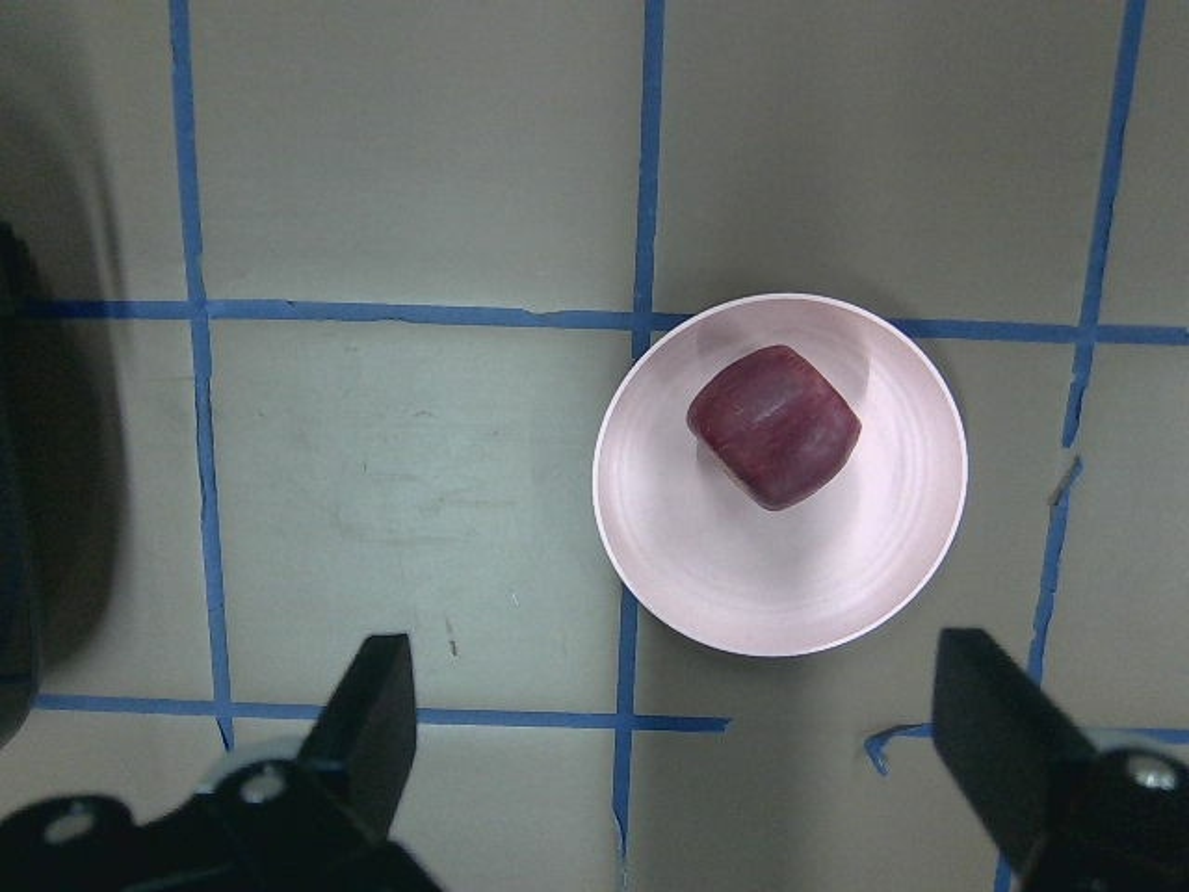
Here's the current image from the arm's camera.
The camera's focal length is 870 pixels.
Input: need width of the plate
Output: 196 mm.
